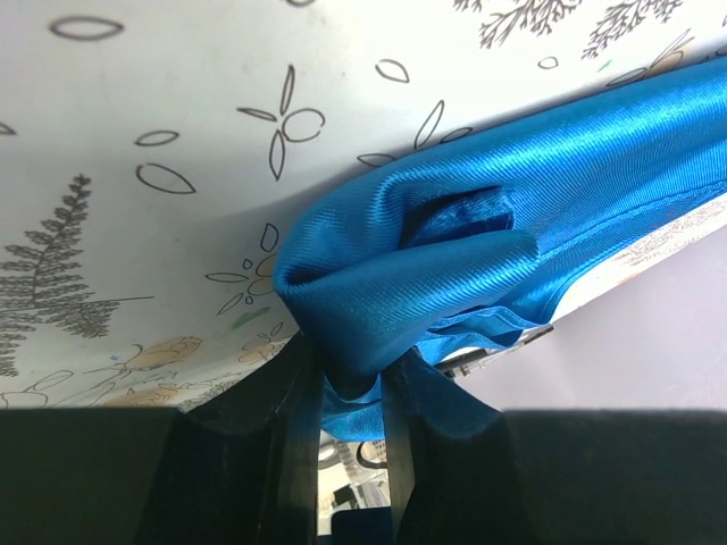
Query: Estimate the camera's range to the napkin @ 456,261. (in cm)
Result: Approximately 8.6 cm
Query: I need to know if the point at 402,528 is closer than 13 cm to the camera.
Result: Yes
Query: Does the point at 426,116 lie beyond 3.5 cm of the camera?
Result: Yes
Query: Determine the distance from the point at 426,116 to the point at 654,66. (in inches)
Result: Approximately 2.3 in
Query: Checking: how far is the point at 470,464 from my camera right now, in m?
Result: Approximately 0.035 m
